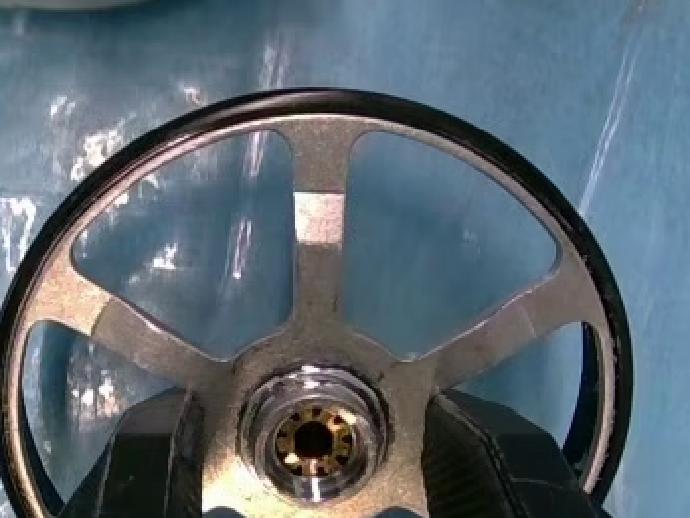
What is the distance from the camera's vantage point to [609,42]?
0.143 m

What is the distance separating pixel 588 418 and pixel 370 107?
0.049m

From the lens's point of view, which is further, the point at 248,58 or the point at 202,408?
the point at 248,58

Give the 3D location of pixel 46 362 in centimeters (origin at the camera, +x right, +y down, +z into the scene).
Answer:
(-4.6, 1.6, 11.6)

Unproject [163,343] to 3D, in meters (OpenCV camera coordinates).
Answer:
(-0.022, 0.010, 0.093)

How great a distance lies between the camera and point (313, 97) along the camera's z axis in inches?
3.57

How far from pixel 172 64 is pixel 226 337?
1.73 inches

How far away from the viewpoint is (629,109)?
143mm

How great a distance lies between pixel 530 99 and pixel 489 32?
13mm

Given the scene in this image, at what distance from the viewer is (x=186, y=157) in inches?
4.88

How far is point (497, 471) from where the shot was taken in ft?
0.249

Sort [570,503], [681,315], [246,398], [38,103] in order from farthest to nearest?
[681,315] > [38,103] > [246,398] > [570,503]

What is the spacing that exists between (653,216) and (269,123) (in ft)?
0.260

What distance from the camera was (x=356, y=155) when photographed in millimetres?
131

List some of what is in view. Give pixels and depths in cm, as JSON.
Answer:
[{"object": "spoked rotor", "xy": [313, 220], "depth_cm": 9.3}]

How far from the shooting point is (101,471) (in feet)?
0.237

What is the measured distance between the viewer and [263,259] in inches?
4.91

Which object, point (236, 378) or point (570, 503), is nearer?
point (570, 503)
